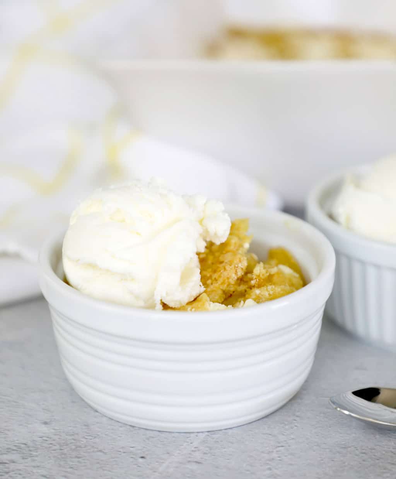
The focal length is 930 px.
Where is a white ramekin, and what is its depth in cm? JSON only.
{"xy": [195, 344], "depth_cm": 29.3}
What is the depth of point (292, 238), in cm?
36.0
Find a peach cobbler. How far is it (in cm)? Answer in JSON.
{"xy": [243, 274], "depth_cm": 33.1}
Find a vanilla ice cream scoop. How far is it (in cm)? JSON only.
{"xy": [141, 244], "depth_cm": 31.7}
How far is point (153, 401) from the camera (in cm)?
30.5
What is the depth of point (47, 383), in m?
0.347
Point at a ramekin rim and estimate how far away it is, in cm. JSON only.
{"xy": [197, 315], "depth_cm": 28.9}
